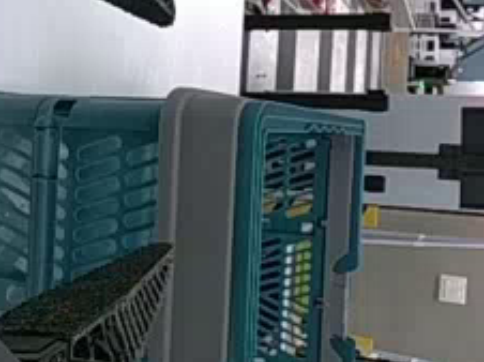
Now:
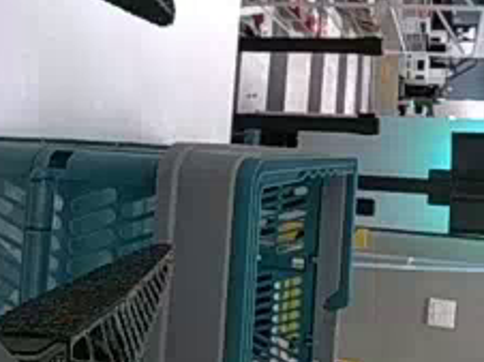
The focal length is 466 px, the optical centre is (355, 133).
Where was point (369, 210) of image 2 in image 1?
[379, 187]
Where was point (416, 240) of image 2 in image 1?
[425, 218]
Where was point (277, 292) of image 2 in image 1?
[286, 255]
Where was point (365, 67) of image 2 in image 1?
[374, 47]
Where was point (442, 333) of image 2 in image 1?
[453, 308]
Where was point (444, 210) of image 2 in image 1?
[454, 185]
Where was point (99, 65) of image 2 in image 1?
[104, 27]
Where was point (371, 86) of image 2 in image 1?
[380, 67]
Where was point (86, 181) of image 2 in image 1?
[90, 128]
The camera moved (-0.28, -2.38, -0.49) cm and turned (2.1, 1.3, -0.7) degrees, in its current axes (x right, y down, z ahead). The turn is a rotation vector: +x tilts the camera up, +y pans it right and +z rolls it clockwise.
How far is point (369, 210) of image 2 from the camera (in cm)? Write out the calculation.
Same point in image 1: (379, 187)
Lens distortion: small
Without the rotation = (379, 187) rotated by (-2.1, -1.3, 0.7) degrees = (368, 205)
Shift in y = 205 − 210 = -5 px, too small to triangulate
Estimated depth ≈ 175.8 cm
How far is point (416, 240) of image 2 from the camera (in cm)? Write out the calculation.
Same point in image 1: (425, 218)
Lens distortion: small
Without the rotation = (425, 218) rotated by (-2.1, -1.3, 0.7) degrees = (414, 236)
Shift in y = 236 − 240 = -4 px, too small to triangulate
Estimated depth ≈ 218.8 cm
